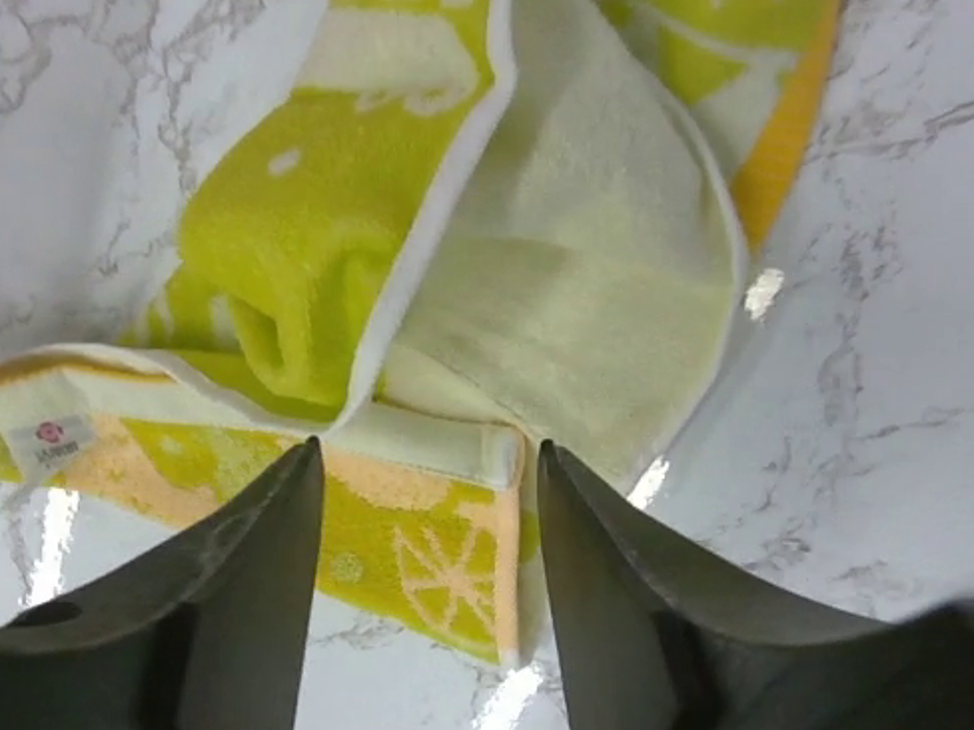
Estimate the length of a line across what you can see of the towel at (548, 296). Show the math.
Physical size ≈ 14.4 cm
Edge pixels: (281, 105), (696, 402)
Apparent size = √((696 - 281)² + (402 - 105)²) = 510 px
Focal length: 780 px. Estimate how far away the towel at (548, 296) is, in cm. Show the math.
Depth = focal length × physical size / apparent size = 780 × 14.4 / 510 = 22.0 cm
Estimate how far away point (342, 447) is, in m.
0.255
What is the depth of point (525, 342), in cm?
23.8
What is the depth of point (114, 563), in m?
0.321
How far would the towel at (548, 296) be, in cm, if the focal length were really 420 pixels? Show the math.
Depth = focal length × physical size / apparent size = 420 × 14.4 / 510 = 11.9 cm
